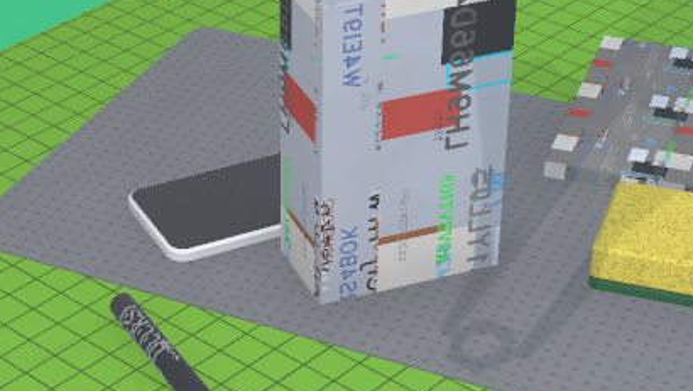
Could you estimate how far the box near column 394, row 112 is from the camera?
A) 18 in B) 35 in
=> B
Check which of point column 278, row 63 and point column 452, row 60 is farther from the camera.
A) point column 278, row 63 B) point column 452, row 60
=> A
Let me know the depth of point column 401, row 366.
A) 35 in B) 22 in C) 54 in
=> A
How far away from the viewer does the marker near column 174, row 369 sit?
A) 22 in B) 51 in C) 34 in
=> C
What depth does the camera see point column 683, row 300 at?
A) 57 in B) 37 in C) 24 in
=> B
